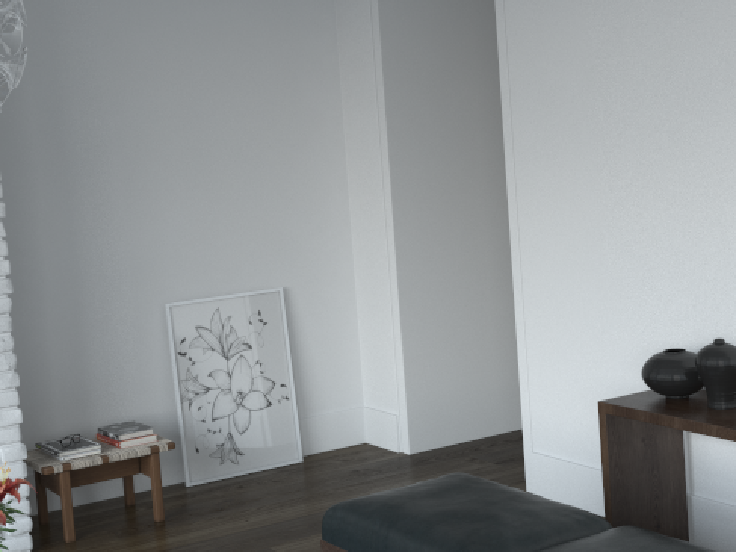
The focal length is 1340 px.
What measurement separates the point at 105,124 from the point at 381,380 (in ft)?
6.32

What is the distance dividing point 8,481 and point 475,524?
146 centimetres

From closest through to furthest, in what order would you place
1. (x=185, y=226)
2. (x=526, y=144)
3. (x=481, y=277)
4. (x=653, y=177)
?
1. (x=653, y=177)
2. (x=526, y=144)
3. (x=185, y=226)
4. (x=481, y=277)

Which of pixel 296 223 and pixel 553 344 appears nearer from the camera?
pixel 553 344

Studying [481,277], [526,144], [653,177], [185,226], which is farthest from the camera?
[481,277]

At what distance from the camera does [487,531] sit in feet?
13.0

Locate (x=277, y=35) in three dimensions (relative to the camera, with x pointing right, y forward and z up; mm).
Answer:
(-458, 6728, 1214)

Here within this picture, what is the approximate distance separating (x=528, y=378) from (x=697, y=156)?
57.2 inches

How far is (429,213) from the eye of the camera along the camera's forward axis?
6794mm

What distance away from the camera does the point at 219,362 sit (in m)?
6.61

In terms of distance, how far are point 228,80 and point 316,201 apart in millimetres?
780

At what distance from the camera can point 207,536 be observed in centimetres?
569

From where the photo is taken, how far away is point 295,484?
640 centimetres

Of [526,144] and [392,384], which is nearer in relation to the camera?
[526,144]

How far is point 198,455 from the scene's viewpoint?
6.54 metres

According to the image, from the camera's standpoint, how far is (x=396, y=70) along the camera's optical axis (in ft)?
21.8

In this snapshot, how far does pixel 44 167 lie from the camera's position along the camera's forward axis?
6144mm

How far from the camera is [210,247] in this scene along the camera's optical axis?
6.61m

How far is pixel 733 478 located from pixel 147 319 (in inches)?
114

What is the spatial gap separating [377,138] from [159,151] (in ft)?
3.56

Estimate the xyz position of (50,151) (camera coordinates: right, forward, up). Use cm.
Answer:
(-146, 615, 57)

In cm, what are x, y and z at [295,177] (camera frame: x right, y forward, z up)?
(-37, 683, 50)
